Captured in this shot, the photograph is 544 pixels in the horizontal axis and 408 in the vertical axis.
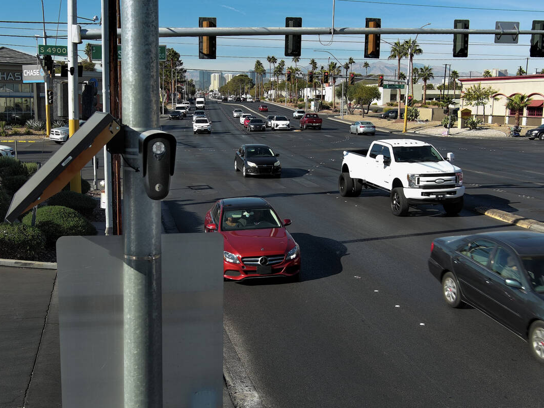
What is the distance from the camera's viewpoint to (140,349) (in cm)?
280

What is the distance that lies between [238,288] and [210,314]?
25.8ft

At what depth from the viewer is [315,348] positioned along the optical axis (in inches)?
315

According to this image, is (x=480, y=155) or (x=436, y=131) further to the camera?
(x=436, y=131)

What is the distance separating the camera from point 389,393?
6.72 m

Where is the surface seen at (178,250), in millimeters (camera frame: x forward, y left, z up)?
(2912, 469, -234)

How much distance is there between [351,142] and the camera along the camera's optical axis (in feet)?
160

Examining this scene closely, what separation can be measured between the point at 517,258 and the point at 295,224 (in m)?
8.54

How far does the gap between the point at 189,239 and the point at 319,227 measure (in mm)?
13135

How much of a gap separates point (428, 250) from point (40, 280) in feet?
27.7

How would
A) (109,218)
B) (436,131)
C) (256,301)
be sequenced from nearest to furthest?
(256,301) < (109,218) < (436,131)

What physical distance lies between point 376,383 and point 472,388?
1.12 metres

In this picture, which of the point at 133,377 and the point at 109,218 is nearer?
the point at 133,377

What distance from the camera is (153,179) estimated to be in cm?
263

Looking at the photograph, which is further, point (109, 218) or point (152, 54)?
point (109, 218)

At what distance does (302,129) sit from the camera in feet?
216

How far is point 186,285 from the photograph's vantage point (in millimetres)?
2939

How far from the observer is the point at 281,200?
20.5m

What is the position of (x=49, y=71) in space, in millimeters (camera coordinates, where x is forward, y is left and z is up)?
(23402, 9010, 5370)

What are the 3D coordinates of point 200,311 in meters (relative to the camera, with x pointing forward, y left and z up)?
(2.98, 0.37, -0.55)

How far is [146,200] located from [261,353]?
550cm

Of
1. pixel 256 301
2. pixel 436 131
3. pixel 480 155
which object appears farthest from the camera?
pixel 436 131

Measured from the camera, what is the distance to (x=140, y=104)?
9.20 feet
